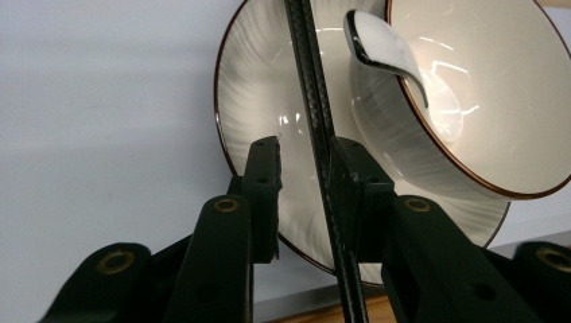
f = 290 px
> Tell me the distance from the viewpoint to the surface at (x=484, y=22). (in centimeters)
15
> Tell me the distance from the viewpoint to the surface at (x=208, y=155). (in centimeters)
15
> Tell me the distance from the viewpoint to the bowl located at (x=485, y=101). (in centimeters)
16
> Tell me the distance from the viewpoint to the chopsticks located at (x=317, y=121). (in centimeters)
13
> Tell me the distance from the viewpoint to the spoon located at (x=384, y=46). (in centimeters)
8
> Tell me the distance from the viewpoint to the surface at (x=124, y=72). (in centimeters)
15
